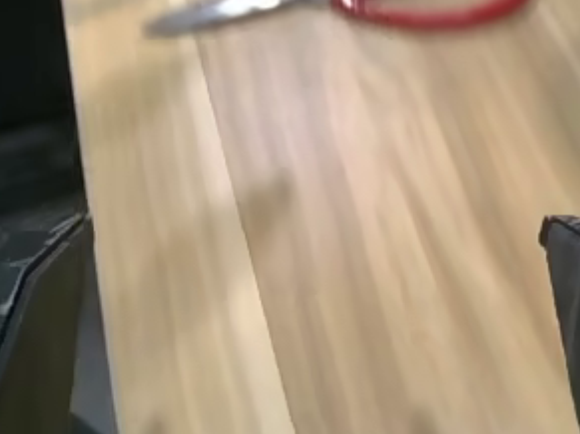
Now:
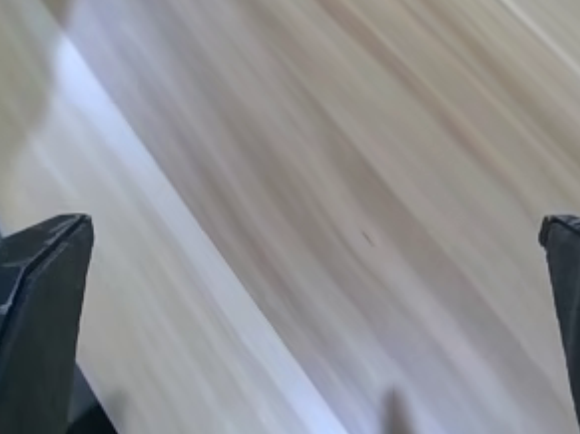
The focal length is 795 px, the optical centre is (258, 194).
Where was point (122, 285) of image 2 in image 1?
out of view
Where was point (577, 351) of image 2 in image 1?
on the gripper
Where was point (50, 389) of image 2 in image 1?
on the gripper
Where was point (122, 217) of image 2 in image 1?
out of view
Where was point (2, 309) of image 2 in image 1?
on the gripper
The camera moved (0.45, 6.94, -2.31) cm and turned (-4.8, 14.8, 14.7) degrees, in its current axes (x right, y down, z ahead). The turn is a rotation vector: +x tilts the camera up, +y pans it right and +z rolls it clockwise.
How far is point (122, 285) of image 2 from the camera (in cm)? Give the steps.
In image 1: out of view, so can't triangulate
Estimated depth ~ 23.8 cm
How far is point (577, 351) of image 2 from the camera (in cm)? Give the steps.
In image 1: it moves with the camera, so can't triangulate
Estimated depth ~ 11.3 cm
